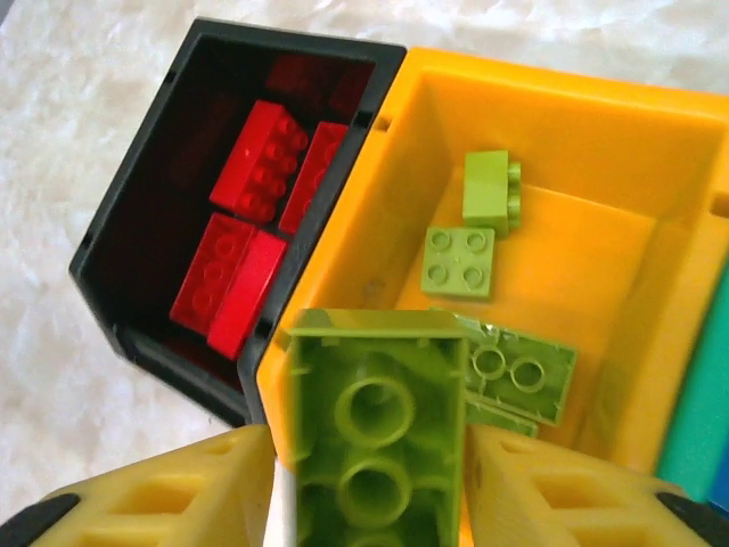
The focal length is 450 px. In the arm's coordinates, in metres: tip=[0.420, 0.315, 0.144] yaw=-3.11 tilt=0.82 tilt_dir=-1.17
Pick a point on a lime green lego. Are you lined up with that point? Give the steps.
Lime green lego: pixel (376, 433)
Spot straight below the gripper: (367, 447)
Gap right in the image ~ 0.006 m
Gap up in the image ~ 0.004 m
Image right, in the arm's axes = (cos(yaw), sin(yaw)) = (cos(-3.11), sin(-3.11)) = (-1.000, -0.032)
Image up, in the arm's axes = (-sin(yaw), cos(yaw)) = (0.032, -1.000)
Move = gap right * image right + gap up * image up = 0.006 * (-1.000, -0.032) + 0.004 * (0.032, -1.000) = (-0.006, -0.004) m
New position = tip + move = (0.420, 0.315) + (-0.006, -0.004) = (0.414, 0.311) m
Distance to move = sqrt((-0.006)**2 + (-0.004)**2) = 0.007 m
Lined up (within 0.02 m)? 0.007 < 0.02, so yes
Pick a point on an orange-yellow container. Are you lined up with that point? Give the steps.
Orange-yellow container: pixel (535, 92)
Spot straight below the gripper: (367, 447)
Gap right in the image ~ 0.045 m
Gap up in the image ~ 0.114 m
Image right, in the arm's axes = (cos(yaw), sin(yaw)) = (cos(-3.11), sin(-3.11)) = (-1.000, -0.032)
Image up, in the arm's axes = (-sin(yaw), cos(yaw)) = (0.032, -1.000)
Move = gap right * image right + gap up * image up = 0.045 * (-1.000, -0.032) + 0.114 * (0.032, -1.000) = (-0.041, -0.115) m
New position = tip + move = (0.420, 0.315) + (-0.041, -0.115) = (0.379, 0.200) m
Distance to move = sqrt((-0.041)**2 + (-0.115)**2) = 0.122 m
Lined up (within 0.02 m)? 0.122 >= 0.02, so no
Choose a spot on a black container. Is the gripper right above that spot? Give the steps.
Black container: pixel (127, 227)
Spot straight below the gripper: (367, 447)
Gap right in the image ~ -0.147 m
Gap up in the image ~ 0.096 m
Image right, in the arm's axes = (cos(yaw), sin(yaw)) = (cos(-3.11), sin(-3.11)) = (-1.000, -0.032)
Image up, in the arm's axes = (-sin(yaw), cos(yaw)) = (0.032, -1.000)
Move = gap right * image right + gap up * image up = -0.147 * (-1.000, -0.032) + 0.096 * (0.032, -1.000) = (0.150, -0.091) m
New position = tip + move = (0.420, 0.315) + (0.150, -0.091) = (0.570, 0.224) m
Distance to move = sqrt(0.150**2 + (-0.091)**2) = 0.175 m
Lined up (within 0.02 m)? 0.175 >= 0.02, so no
